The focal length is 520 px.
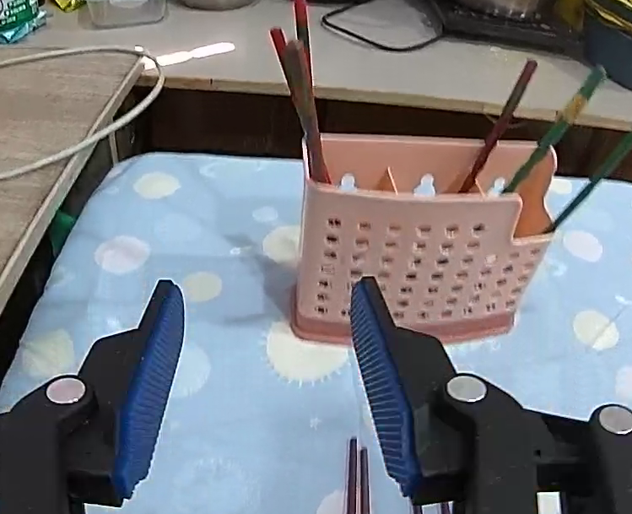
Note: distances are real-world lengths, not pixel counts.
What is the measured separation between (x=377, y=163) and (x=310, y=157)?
2.35 inches

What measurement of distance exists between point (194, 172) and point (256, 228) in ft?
0.360

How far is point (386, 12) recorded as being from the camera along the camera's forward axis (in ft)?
2.835

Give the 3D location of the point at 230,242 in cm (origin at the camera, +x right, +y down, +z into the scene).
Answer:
(-7.7, -1.2, 46.5)

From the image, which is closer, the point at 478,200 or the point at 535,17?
the point at 478,200

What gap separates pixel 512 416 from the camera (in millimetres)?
75

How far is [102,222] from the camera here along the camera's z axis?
1.528 ft

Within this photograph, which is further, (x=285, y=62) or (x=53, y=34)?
(x=53, y=34)

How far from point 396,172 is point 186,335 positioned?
0.200 metres

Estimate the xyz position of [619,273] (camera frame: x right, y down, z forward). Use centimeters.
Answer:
(31.3, 3.1, 47.2)

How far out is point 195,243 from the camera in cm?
46.1

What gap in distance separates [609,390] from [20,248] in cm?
48.0

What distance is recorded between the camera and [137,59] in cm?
58.1

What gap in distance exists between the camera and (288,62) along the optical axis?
0.982 feet

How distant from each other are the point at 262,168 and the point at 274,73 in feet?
0.541

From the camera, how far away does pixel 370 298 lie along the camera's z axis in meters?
0.116

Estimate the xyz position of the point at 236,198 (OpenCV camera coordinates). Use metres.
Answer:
(-0.079, -0.058, 0.513)

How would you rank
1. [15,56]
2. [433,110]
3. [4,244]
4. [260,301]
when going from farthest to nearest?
1. [433,110]
2. [15,56]
3. [260,301]
4. [4,244]

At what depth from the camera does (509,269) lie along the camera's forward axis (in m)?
0.366

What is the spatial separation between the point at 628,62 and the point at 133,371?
0.912 m

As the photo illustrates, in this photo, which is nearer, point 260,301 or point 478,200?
point 478,200

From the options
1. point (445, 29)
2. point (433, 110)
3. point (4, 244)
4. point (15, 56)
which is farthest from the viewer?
point (445, 29)

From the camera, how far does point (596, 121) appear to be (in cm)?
66.7
